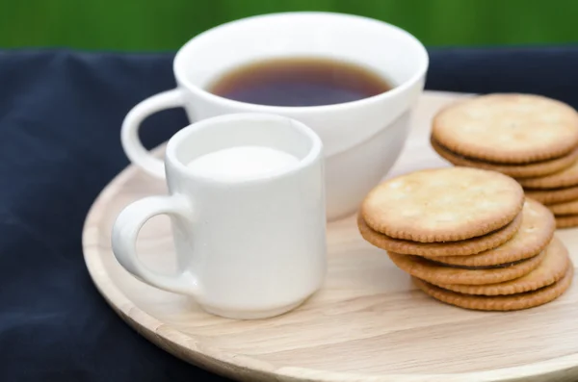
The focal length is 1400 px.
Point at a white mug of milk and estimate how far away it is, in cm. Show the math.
Pixel: (237, 216)
Opposite edges: (202, 306), (277, 115)
Apparent span = sqrt((277 - 202)**2 + (306 - 115)**2) = 205 px
Real span ~ 6.2 cm
Depth = focal length * real span / apparent span = 1400 * 6.2 / 205 = 42.3 cm
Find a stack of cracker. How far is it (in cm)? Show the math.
Pixel: (469, 238)
Opposite edges: (365, 199), (571, 278)
Apparent span = sqrt((571 - 365)**2 + (278 - 199)**2) = 221 px
Real span ~ 6.9 cm
Depth = focal length * real span / apparent span = 1400 * 6.9 / 221 = 43.7 cm
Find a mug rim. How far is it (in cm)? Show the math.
Pixel: (303, 109)
Opposite edges: (174, 74), (429, 63)
Apparent span = sqrt((429 - 174)**2 + (74 - 63)**2) = 255 px
Real span ~ 8.7 cm
Depth = focal length * real span / apparent span = 1400 * 8.7 / 255 = 47.8 cm
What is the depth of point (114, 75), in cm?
61.7
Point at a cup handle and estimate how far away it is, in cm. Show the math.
Pixel: (131, 234)
Opposite edges: (137, 201), (166, 290)
Apparent span = sqrt((166 - 137)**2 + (290 - 201)**2) = 94 px
Real span ~ 2.8 cm
Depth = focal length * real span / apparent span = 1400 * 2.8 / 94 = 41.7 cm
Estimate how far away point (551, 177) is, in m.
0.475
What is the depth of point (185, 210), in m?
0.420
